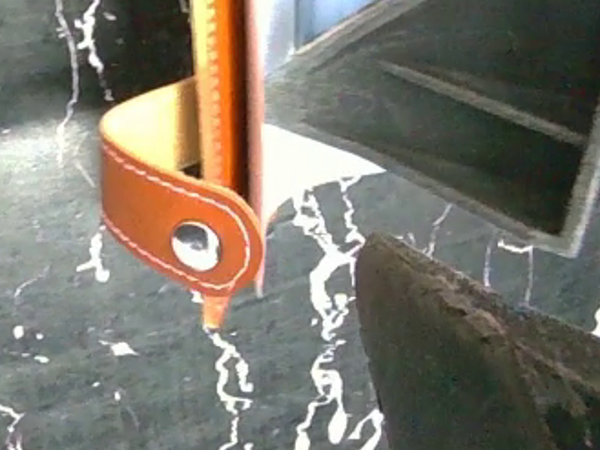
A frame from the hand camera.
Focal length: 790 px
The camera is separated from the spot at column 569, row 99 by 16.3 cm.
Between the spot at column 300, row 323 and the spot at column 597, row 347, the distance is 18.1 cm.
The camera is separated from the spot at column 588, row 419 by 7.9 cm.
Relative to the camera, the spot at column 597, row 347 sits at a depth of 10.0 cm.
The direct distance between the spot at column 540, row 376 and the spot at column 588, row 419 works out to 1.0 cm.
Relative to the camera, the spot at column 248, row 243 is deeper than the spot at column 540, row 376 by 5.5 cm.
